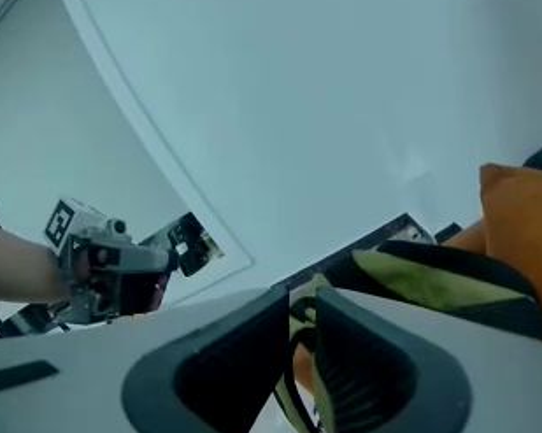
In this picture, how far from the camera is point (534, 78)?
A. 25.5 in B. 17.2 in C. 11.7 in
C
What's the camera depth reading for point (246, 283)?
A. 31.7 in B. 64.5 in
B
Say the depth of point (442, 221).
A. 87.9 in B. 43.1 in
B
